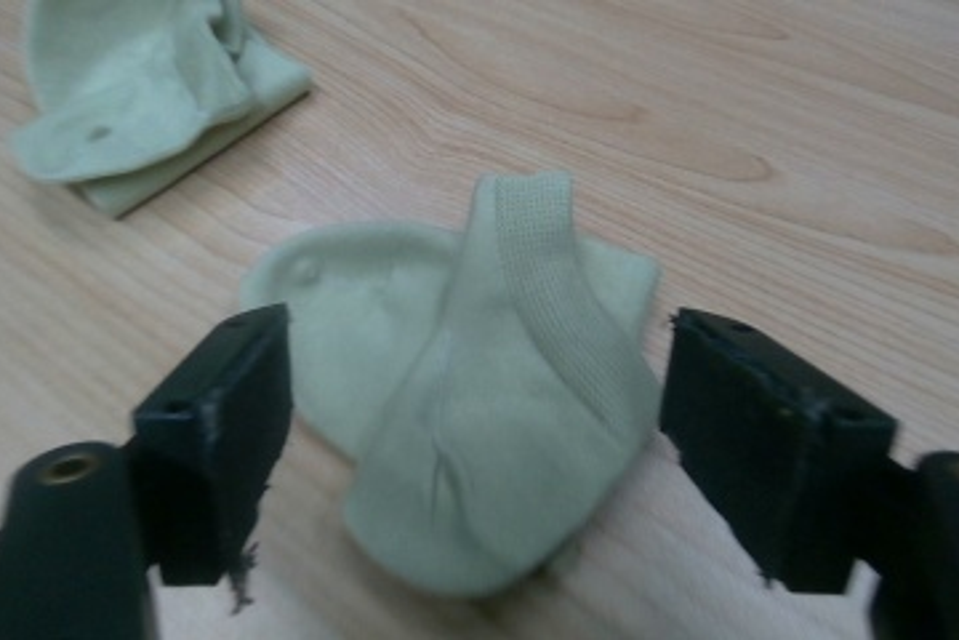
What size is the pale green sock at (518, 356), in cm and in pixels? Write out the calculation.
Actual size ≈ 8.3 cm
Edge pixels: (331, 444), (653, 294)
Apparent size = √((653 − 331)² + (444 − 294)²) = 355 px
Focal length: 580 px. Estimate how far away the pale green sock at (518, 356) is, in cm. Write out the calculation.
Depth = focal length × actual size ÷ apparent size = 580 × 8.3 ÷ 355 = 13.6 cm
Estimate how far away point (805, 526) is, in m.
0.069
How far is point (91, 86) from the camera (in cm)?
19.5
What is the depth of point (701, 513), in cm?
12.7
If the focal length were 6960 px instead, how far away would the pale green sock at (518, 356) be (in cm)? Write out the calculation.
Depth = focal length × actual size ÷ apparent size = 6960 × 8.3 ÷ 355 = 162.7 cm
